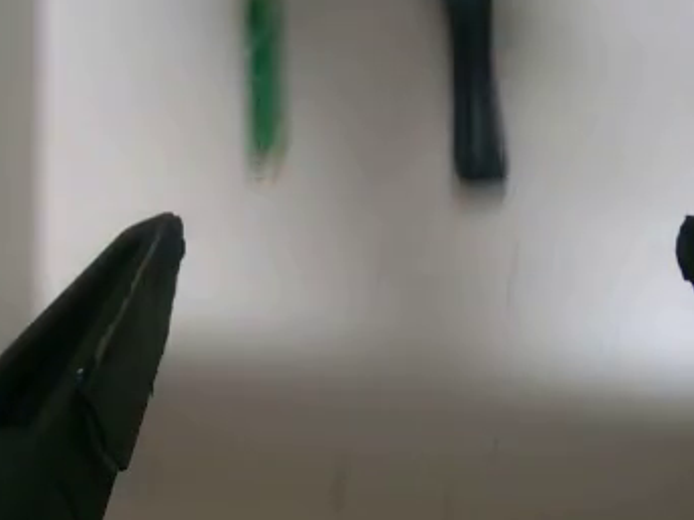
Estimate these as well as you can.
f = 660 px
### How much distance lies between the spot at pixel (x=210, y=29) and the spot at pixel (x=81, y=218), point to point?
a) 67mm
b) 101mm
b)

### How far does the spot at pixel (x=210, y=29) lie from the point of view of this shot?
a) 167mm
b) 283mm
b)

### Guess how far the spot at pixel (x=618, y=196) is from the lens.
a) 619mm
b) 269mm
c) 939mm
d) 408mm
b)

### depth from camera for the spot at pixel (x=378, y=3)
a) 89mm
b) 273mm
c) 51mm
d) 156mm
b)

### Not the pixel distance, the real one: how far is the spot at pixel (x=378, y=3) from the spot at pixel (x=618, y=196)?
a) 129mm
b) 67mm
a)

